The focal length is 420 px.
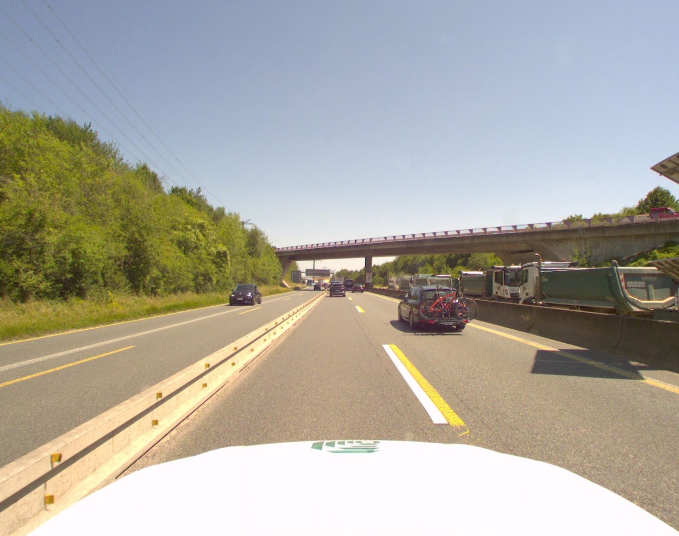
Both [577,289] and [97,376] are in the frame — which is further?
[577,289]

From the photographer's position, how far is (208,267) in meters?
38.9

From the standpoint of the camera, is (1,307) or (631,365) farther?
(1,307)

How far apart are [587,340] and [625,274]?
663 cm

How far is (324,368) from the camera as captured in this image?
24.5 ft

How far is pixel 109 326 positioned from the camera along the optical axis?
1624 cm

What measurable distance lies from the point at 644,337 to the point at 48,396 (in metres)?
10.4

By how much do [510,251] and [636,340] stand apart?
6390 centimetres

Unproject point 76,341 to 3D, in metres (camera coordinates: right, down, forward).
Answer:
(-7.33, 2.03, 11.73)

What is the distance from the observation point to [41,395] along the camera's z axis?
5.95m

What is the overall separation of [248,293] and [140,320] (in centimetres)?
1316

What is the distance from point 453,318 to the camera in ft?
40.1

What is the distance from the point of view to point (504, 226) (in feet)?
197

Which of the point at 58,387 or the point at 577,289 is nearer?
the point at 58,387

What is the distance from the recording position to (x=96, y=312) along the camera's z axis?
19799 millimetres

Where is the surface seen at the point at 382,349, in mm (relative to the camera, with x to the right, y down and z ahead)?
(960, 1834, 9465)

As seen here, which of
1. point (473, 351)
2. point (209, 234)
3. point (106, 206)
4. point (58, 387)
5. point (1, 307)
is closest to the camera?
point (58, 387)

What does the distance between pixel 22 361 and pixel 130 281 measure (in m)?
20.5

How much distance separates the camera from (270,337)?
35.7ft

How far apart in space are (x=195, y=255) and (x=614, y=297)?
33.6 meters

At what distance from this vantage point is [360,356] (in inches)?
350

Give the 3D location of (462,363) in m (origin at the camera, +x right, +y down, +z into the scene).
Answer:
(2.32, 1.79, 7.92)

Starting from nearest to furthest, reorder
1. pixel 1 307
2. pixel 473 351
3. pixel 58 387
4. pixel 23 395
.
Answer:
pixel 23 395 < pixel 58 387 < pixel 473 351 < pixel 1 307
